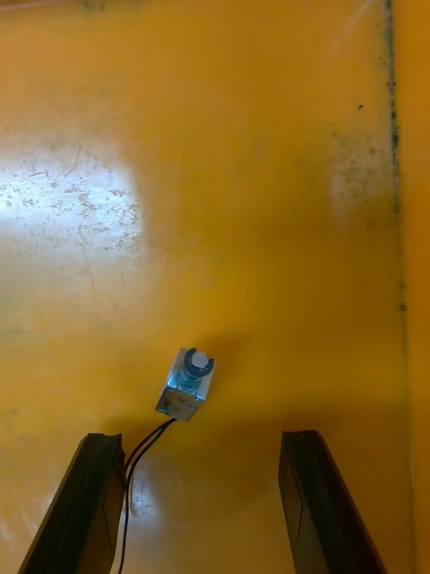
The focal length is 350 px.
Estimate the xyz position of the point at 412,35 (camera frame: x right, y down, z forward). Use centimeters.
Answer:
(5.3, -6.3, 9.0)

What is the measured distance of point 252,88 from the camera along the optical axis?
9.7 centimetres

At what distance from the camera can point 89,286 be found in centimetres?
10.3

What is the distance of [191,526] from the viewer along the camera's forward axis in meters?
0.11

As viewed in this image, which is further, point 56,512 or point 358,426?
point 358,426

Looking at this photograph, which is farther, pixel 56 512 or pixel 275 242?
pixel 275 242

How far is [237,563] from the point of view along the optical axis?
0.12 meters

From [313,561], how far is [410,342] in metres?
0.07

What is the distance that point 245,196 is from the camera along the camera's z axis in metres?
0.10

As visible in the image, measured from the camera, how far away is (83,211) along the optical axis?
0.329 feet

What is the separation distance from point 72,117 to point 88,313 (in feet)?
0.18

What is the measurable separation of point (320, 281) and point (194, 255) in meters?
0.04

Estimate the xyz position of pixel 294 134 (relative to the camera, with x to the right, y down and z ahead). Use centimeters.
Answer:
(2.5, -4.0, 9.8)

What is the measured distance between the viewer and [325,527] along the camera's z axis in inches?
2.75

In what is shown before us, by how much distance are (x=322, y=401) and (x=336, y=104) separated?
0.09 m

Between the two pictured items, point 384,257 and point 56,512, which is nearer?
point 56,512

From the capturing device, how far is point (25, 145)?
0.320 feet

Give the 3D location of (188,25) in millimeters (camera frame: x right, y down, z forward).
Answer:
(-5, -68, 94)

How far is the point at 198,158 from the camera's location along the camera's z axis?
3.89 inches

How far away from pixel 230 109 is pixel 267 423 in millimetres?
94
